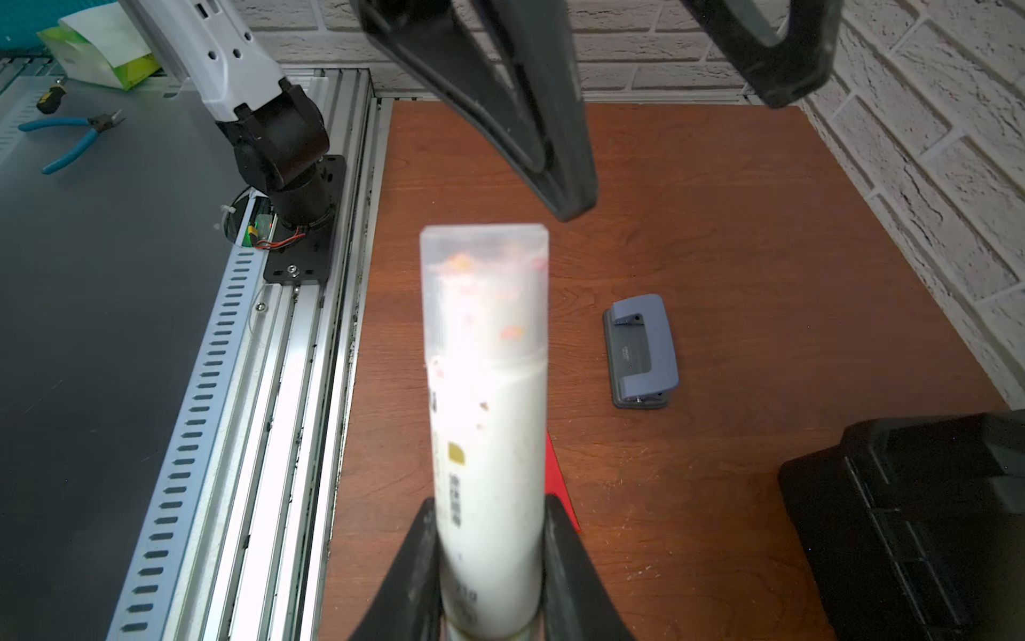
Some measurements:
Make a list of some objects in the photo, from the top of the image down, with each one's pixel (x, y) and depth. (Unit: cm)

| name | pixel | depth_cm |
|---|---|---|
| blue pliers | [98, 124] | 53.2 |
| gray hole punch | [643, 371] | 37.1 |

